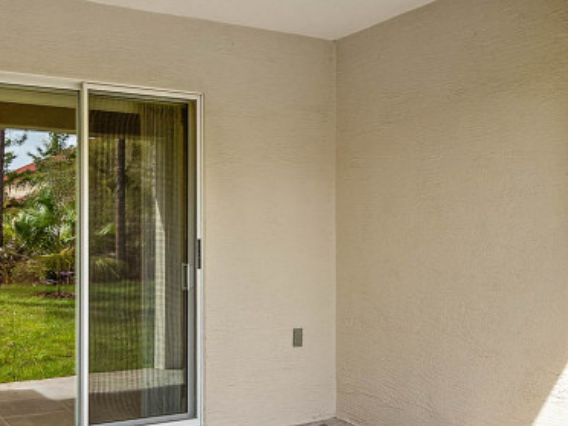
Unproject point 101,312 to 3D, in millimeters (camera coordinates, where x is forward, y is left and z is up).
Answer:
(4024, 1122, -606)

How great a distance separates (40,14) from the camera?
3769 mm

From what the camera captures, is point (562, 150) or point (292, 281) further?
point (292, 281)

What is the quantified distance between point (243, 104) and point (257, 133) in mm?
212

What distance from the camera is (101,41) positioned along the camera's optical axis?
3.99 meters

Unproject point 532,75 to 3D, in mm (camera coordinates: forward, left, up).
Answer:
(3713, -1214, 685)

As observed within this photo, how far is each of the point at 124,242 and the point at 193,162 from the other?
2.24ft

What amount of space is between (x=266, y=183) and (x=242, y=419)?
1.56 m

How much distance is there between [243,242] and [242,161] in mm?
532

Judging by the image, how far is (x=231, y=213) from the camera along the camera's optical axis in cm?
446

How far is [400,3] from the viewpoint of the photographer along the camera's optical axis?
424cm

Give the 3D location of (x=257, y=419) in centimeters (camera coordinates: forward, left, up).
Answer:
(450, 20, -137)

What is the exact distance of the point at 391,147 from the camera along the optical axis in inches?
178

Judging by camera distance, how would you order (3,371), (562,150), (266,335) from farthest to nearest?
(3,371)
(266,335)
(562,150)

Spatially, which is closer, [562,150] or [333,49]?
[562,150]

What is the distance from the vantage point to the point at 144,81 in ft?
13.6

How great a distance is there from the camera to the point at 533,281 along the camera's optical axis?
3.67 meters

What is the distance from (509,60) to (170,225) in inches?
84.2

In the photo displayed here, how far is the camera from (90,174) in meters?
4.04

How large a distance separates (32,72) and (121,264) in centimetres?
125

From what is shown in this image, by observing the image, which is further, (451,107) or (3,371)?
(3,371)

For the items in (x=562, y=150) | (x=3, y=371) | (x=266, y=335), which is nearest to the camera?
(x=562, y=150)

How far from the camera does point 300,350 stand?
4734 millimetres
